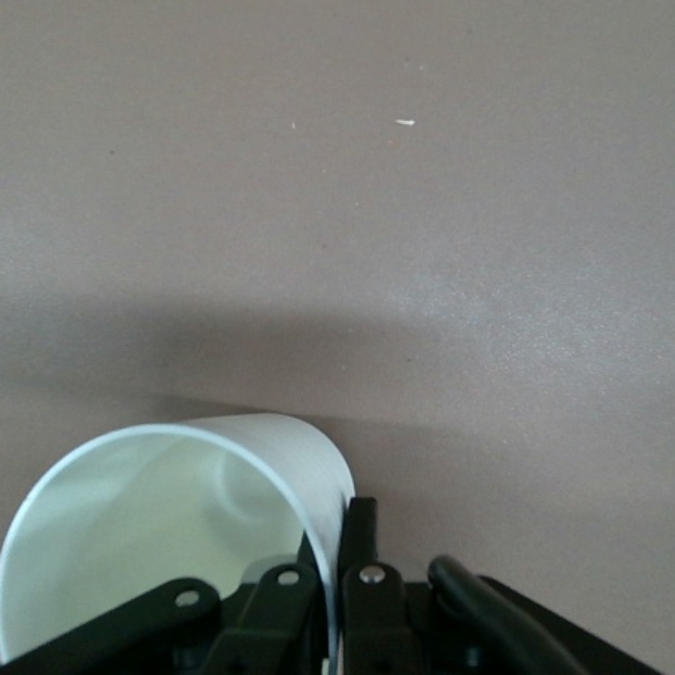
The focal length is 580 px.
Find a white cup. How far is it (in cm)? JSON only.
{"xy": [206, 499], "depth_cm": 18.9}
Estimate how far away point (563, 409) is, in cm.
19.4
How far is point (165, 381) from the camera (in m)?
0.20
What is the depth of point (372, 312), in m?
0.20
